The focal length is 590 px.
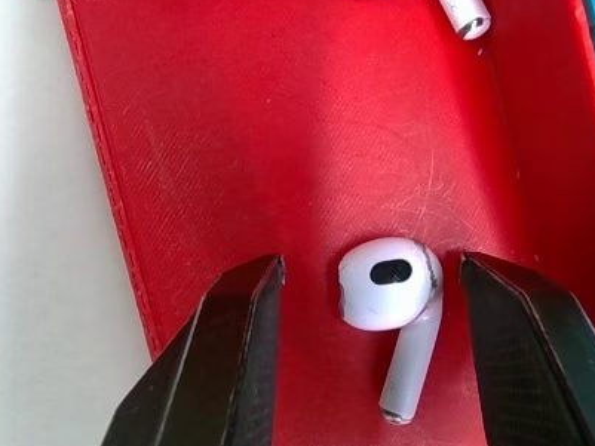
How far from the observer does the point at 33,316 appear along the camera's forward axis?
0.378ft

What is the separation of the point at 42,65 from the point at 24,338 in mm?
53

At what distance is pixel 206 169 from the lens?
0.111m

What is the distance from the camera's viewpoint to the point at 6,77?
4.57 inches

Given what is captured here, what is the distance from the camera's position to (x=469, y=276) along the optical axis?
8.8 cm

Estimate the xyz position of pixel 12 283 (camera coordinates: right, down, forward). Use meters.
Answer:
(-0.055, 0.012, 0.116)

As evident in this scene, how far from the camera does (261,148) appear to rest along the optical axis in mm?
111

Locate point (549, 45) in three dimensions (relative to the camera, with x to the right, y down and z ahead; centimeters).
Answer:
(4.1, -2.9, 9.1)

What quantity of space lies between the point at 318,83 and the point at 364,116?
0.035 feet

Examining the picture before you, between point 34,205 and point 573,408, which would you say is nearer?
point 573,408

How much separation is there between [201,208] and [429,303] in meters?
0.045

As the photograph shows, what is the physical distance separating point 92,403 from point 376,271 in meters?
0.061

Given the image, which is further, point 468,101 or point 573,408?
point 468,101

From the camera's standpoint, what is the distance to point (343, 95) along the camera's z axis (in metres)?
0.111

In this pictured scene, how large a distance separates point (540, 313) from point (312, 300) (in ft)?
0.157

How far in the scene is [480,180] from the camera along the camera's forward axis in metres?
0.109

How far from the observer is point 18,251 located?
4.55 inches

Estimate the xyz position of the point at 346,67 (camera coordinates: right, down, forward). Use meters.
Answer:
(0.009, -0.030, 0.111)

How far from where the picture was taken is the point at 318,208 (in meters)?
0.110

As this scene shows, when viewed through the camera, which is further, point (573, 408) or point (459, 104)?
point (459, 104)
